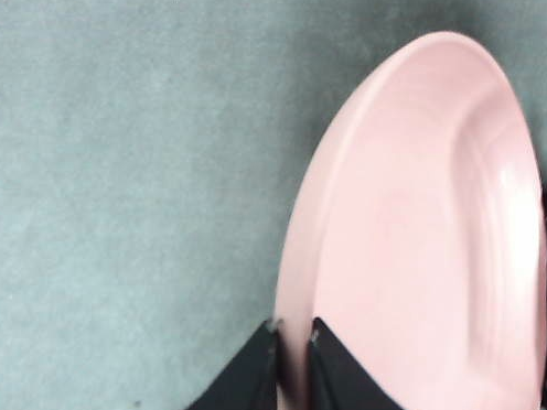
### Depth to the point at x=295, y=3, please. Use mm.
It's about 305 millimeters away.

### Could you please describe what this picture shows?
A pale pink dish is tilted up on its edge above a grey-green surface, with the dark tips of a gripper at its rim.

### How far does the pink plate at x=429, y=249 lie from the point of view of this shot? Use mm.
Roughly 224 millimeters.

### Need to know how much deeper the point at x=196, y=173 is than the point at x=484, y=87. Use mm.
The gap is 82 millimeters.

### i need the depth for the point at x=28, y=320
Use mm.
It's 303 millimeters away.

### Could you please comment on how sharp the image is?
The image is somewhat soft and blurry, with little fine detail.

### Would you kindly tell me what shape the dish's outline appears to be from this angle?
A narrow oval

